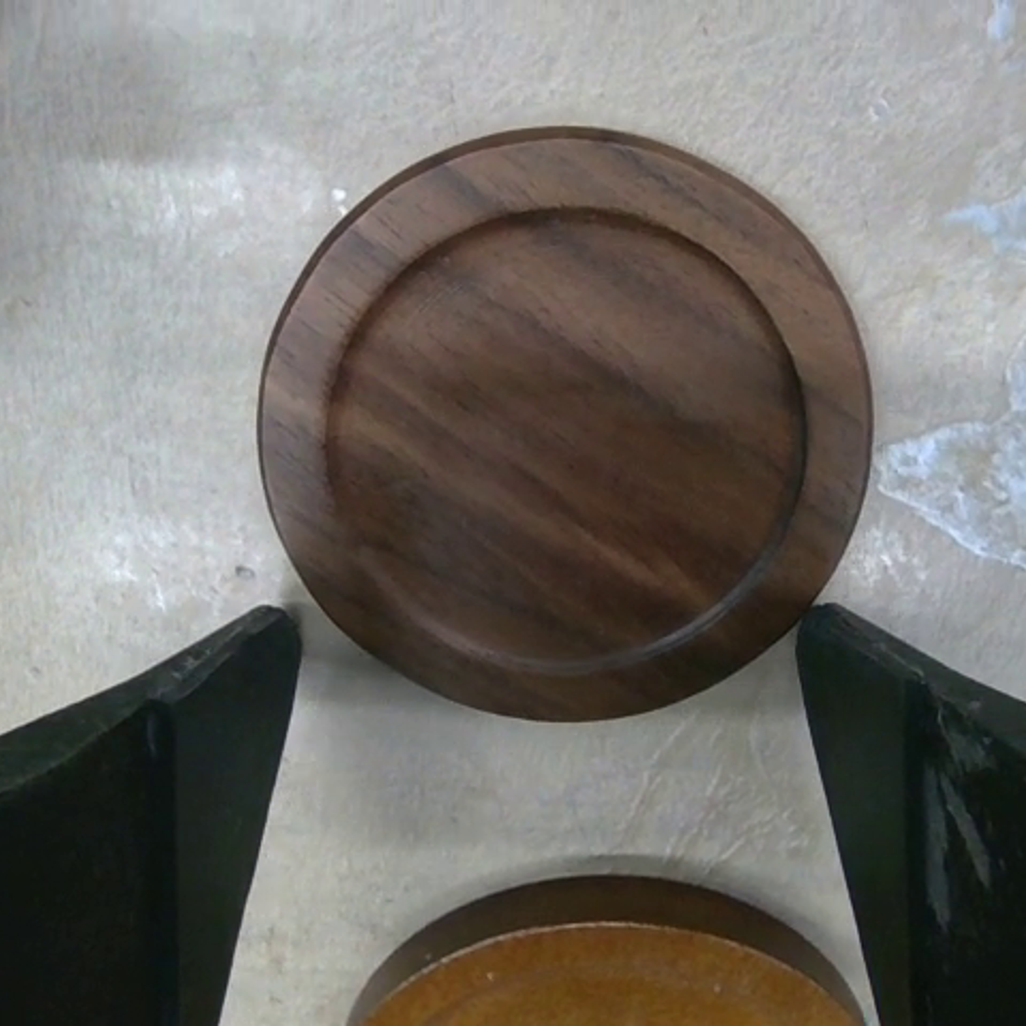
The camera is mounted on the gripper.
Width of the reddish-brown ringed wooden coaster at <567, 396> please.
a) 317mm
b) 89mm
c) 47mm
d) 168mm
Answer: b
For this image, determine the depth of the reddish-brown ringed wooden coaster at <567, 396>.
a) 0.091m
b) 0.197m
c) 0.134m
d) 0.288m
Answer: c
